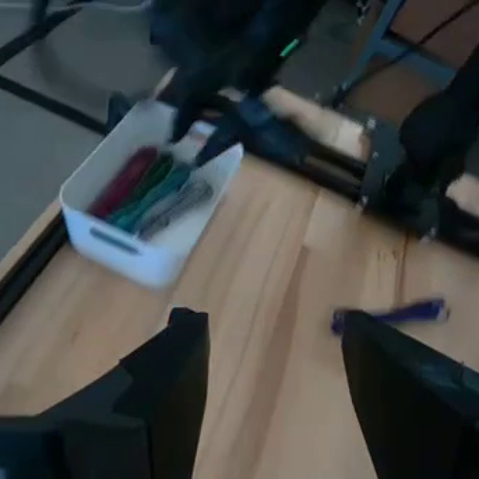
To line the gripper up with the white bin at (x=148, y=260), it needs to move 0.105 meters left.
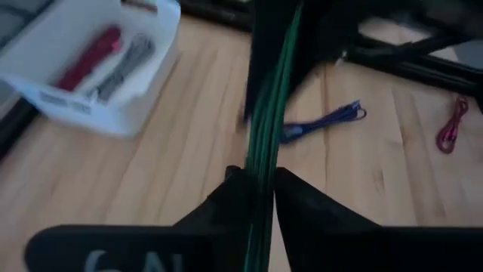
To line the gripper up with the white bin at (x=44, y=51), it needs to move 0.246 meters left.
